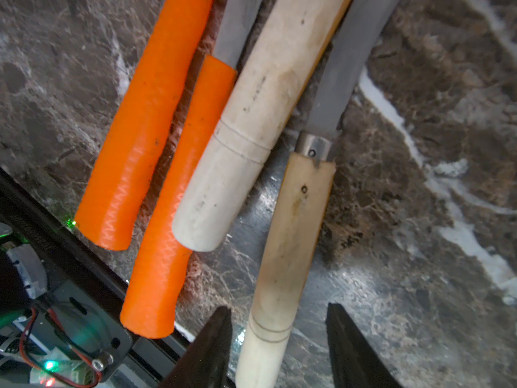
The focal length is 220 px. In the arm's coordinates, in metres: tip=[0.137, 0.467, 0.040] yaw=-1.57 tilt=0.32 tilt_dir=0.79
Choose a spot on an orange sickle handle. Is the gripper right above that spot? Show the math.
Orange sickle handle: at (158, 276)
Going straight down, the gripper lands at: (283, 308)
Gap right in the image ≈ -0.069 m
Gap up in the image ≈ 0.004 m
Image right, in the arm's axes = (cos(yaw), sin(yaw)) = (cos(-1.57), sin(-1.57)) = (0.001, -1.000)
Image up, in the arm's axes = (-sin(yaw), cos(yaw)) = (1.000, 0.001)
Move = gap right · image right + gap up · image up = -0.069 · (0.001, -1.000) + 0.004 · (1.000, 0.001) = (0.004, 0.069) m
Target = tip + move = (0.137, 0.467) + (0.004, 0.069) = (0.141, 0.536) m
Distance to move = √(0.004² + 0.069²) = 0.069 m
Lined up (within 0.02 m)? 0.069 ≥ 0.02, so no
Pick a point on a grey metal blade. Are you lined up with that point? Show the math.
Grey metal blade: at (367, 16)
Going straight down, the gripper lands at: (283, 308)
Gap right in the image ≈ 0.028 m
Gap up in the image ≈ 0.115 m
Image right, in the arm's axes = (cos(yaw), sin(yaw)) = (cos(-1.57), sin(-1.57)) = (0.001, -1.000)
Image up, in the arm's axes = (-sin(yaw), cos(yaw)) = (1.000, 0.001)
Move = gap right · image right + gap up · image up = 0.028 · (0.001, -1.000) + 0.115 · (1.000, 0.001) = (0.115, -0.028) m
Target = tip + move = (0.137, 0.467) + (0.115, -0.028) = (0.252, 0.439) m
Distance to move = √(0.115² + (-0.028)²) = 0.118 m
Lined up (within 0.02 m)? 0.118 ≥ 0.02, so no
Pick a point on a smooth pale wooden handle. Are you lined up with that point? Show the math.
Smooth pale wooden handle: at (309, 175)
Going straight down, the gripper lands at: (283, 308)
Gap right in the image ≈ 0.009 m
Gap up in the image ≈ 0.058 m
Image right, in the arm's axes = (cos(yaw), sin(yaw)) = (cos(-1.57), sin(-1.57)) = (0.001, -1.000)
Image up, in the arm's axes = (-sin(yaw), cos(yaw)) = (1.000, 0.001)
Move = gap right · image right + gap up · image up = 0.009 · (0.001, -1.000) + 0.058 · (1.000, 0.001) = (0.058, -0.009) m
Target = tip + move = (0.137, 0.467) + (0.058, -0.009) = (0.195, 0.458) m
Distance to move = √(0.058² + (-0.009)²) = 0.059 m
Lined up (within 0.02 m)? 0.059 ≥ 0.02, so no
